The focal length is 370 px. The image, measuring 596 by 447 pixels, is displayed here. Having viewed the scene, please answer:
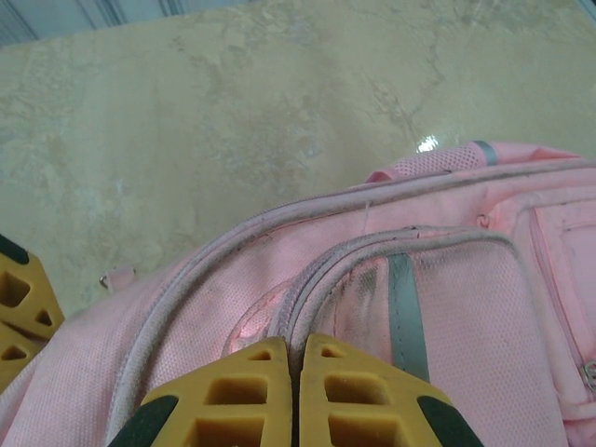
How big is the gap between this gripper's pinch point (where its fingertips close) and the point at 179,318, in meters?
0.04

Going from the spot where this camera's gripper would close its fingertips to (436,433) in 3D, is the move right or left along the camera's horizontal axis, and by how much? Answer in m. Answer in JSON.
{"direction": "right", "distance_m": 0.020}

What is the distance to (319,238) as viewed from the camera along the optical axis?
13.8 centimetres

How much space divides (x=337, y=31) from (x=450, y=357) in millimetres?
384

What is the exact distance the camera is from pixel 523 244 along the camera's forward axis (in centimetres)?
17.8

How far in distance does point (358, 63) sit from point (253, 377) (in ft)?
1.27

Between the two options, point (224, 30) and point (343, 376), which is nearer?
point (343, 376)

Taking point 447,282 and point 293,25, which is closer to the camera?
point 447,282

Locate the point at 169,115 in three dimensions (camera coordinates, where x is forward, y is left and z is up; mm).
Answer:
(370, 128, 107)

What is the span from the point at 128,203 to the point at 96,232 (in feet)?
0.12

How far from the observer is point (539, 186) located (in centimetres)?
18.8

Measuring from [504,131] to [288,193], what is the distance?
0.22 meters

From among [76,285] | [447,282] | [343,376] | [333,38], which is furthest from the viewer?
[333,38]

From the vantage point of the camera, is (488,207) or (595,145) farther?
(595,145)

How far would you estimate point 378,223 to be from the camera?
0.15m

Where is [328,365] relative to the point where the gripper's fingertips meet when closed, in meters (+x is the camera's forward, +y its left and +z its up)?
(-0.019, -0.006, 0.004)

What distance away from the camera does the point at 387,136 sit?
35.8cm

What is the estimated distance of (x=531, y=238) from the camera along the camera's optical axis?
0.18 meters

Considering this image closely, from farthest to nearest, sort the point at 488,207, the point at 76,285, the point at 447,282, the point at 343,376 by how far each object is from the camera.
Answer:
1. the point at 76,285
2. the point at 488,207
3. the point at 447,282
4. the point at 343,376

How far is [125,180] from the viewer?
343mm

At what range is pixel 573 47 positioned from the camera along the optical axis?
0.40m

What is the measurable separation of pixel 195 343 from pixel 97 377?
0.099ft

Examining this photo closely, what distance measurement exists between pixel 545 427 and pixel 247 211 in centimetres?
25.2

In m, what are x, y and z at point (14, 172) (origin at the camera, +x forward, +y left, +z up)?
(0.348, 0.269, 0.046)

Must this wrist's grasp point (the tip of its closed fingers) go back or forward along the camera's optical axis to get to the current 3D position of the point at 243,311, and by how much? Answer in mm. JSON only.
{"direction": "forward", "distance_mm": 21}

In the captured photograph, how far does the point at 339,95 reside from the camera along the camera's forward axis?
1.238ft

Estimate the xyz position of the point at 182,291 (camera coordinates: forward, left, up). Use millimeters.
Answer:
(112, 35, -21)
